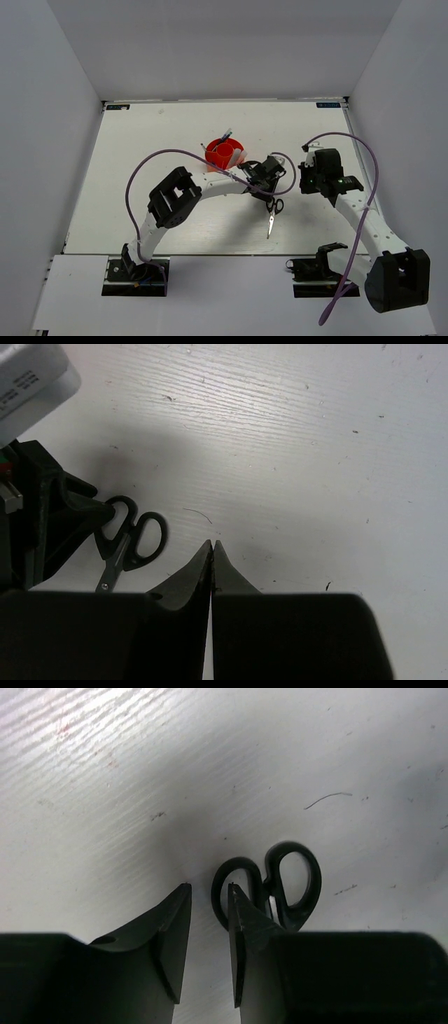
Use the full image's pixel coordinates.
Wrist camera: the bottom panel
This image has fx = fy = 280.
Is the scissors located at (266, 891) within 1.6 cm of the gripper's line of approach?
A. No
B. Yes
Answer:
A. No
